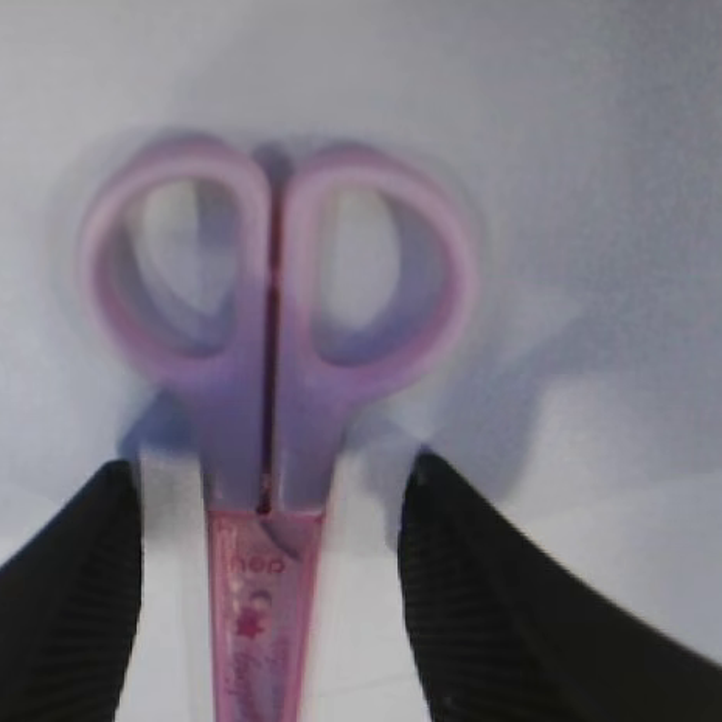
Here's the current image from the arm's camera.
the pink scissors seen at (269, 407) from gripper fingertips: 0.017 meters
